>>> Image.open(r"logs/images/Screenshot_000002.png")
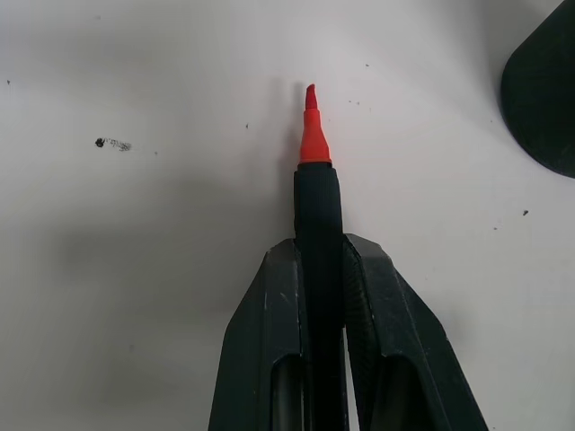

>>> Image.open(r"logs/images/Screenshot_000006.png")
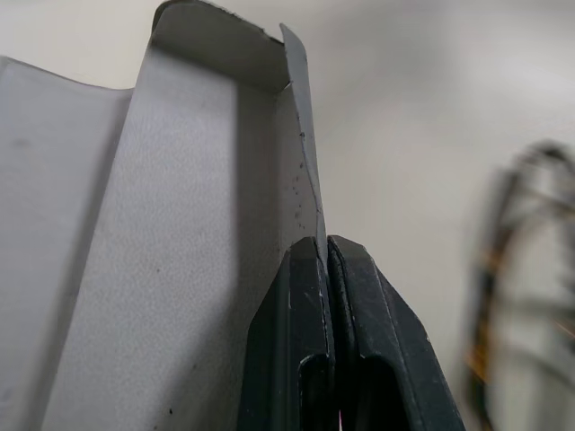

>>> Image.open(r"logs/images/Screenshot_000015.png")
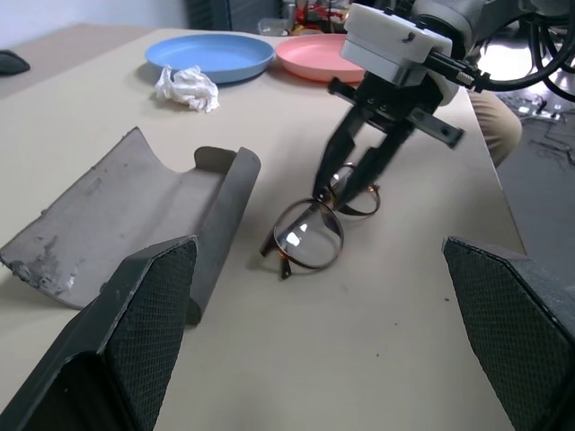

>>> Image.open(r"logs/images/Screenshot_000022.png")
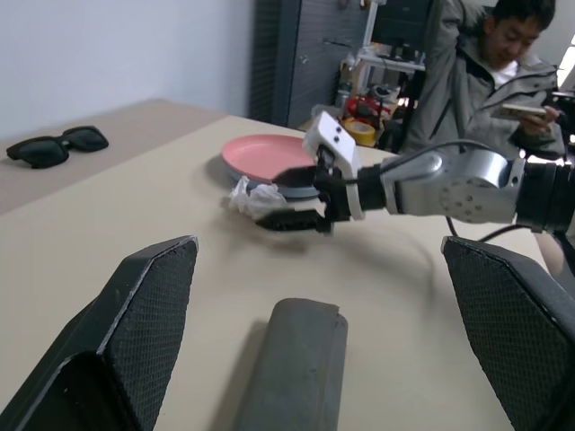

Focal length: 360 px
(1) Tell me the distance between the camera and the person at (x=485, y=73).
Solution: 1.172 m, roughly.
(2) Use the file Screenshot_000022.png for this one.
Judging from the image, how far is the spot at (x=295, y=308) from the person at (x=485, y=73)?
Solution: Best guess: 1.245 m.
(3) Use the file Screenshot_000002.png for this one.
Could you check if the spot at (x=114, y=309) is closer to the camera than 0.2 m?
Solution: Yes
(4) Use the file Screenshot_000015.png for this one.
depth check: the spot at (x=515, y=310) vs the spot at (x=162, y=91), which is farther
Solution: The spot at (x=162, y=91) lies farther out.
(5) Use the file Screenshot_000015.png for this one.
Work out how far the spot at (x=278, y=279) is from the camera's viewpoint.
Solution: Its depth is about 0.223 m.
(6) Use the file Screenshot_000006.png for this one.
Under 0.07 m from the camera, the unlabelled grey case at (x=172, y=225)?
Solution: No
